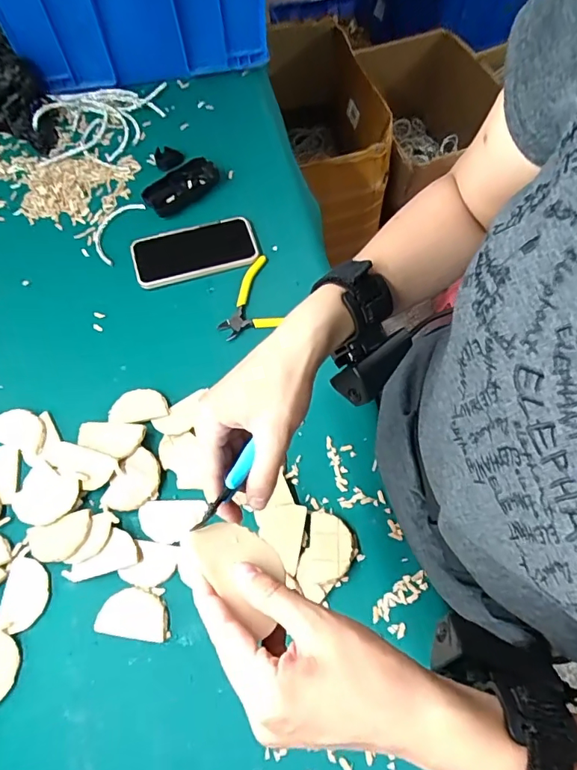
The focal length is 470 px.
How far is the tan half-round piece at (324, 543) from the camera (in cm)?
47.6
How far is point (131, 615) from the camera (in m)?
0.454
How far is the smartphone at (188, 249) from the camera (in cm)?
63.2
